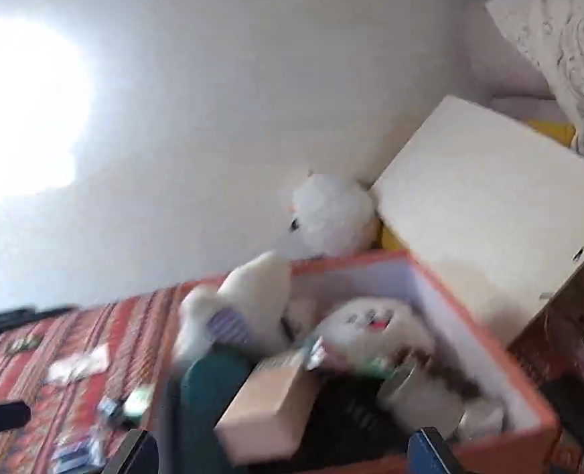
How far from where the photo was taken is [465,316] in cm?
39.1

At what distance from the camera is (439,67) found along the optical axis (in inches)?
35.31

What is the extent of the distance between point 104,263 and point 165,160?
28.2 cm

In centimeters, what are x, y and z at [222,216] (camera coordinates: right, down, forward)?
(-15.6, -4.8, 92.1)

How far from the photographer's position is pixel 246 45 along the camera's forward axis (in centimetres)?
82.9

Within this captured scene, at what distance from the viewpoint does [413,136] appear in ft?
2.890

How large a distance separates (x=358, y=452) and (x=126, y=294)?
2.565ft

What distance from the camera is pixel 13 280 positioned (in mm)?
868

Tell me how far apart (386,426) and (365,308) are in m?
0.167

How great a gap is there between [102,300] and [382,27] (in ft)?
3.032

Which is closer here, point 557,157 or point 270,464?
point 270,464

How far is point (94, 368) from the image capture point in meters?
0.604

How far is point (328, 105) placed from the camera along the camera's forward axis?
2.925ft

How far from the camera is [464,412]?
0.311 metres

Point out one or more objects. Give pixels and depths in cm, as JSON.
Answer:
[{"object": "black remote", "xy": [21, 320], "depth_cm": 87.3}, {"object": "white board", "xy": [500, 209], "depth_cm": 60.6}]

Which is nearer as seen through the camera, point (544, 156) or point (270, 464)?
point (270, 464)

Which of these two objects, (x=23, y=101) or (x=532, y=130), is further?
(x=23, y=101)

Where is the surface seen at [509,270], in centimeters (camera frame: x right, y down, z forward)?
(31.8, 3.4, 54.6)
